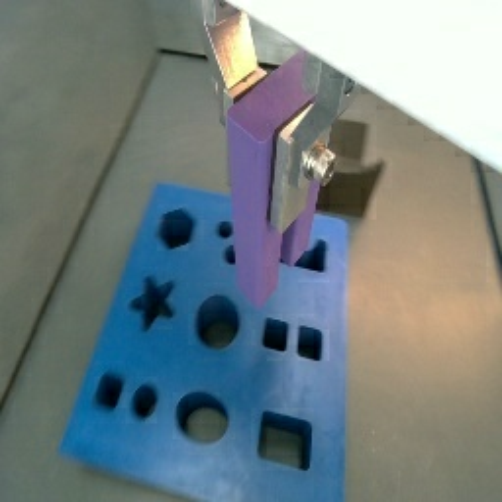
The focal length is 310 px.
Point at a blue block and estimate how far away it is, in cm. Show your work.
Pixel: (279, 385)
Endpoints: (105, 326), (343, 375)
Size in pixels = √((343 − 105)² + (375 − 326)²) = 243 px
Actual size ≈ 22.4 cm
Depth = focal length × actual size ÷ size in pixels = 310 × 22.4 ÷ 243 = 28.6 cm
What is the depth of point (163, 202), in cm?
35.5
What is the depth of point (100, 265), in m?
0.378
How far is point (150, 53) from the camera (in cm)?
55.6
